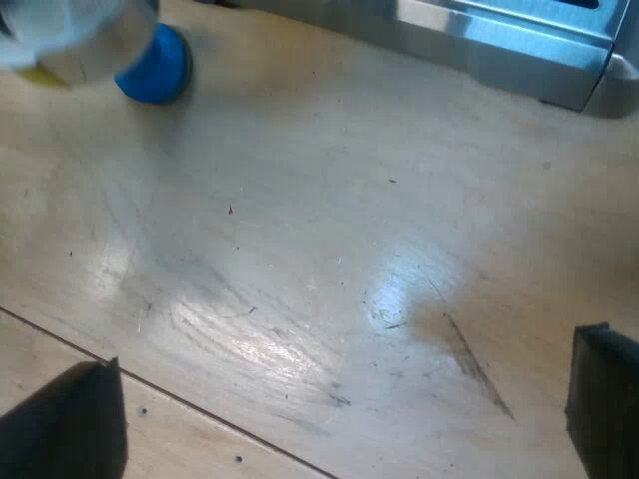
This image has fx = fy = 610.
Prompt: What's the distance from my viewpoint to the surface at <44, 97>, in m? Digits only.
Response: 0.417

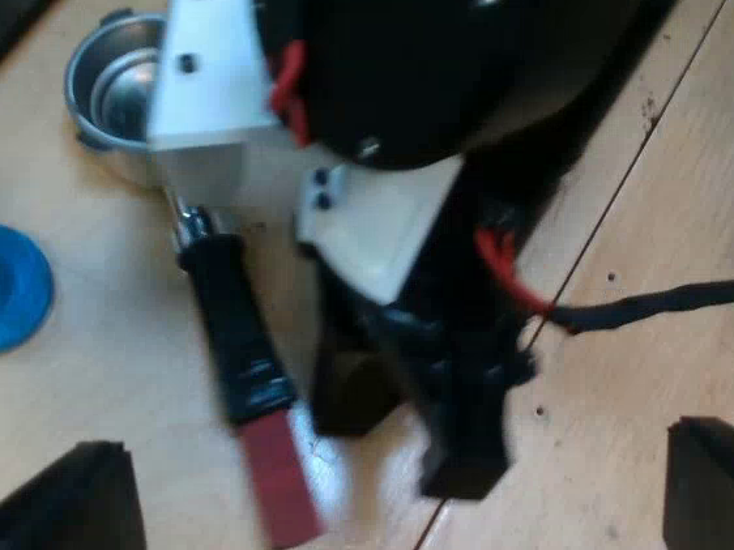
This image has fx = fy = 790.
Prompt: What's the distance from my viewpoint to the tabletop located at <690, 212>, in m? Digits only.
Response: 0.359

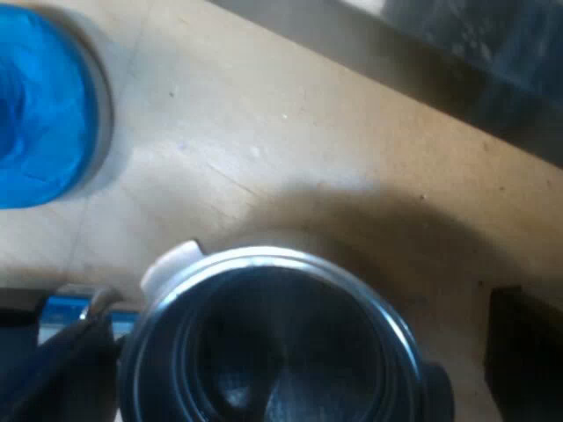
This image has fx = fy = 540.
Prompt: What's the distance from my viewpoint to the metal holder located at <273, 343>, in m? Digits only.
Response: 0.125

